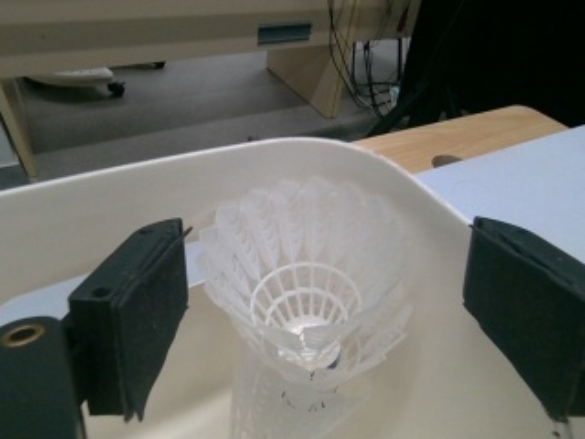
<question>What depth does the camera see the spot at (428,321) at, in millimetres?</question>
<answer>134 millimetres</answer>
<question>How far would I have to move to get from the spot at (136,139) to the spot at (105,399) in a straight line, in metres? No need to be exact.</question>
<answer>1.51 metres</answer>
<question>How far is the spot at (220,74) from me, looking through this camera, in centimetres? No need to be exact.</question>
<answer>192 centimetres</answer>
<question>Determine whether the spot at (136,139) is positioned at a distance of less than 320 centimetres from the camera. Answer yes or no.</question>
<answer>yes</answer>
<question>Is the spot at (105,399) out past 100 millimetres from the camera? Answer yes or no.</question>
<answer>no</answer>
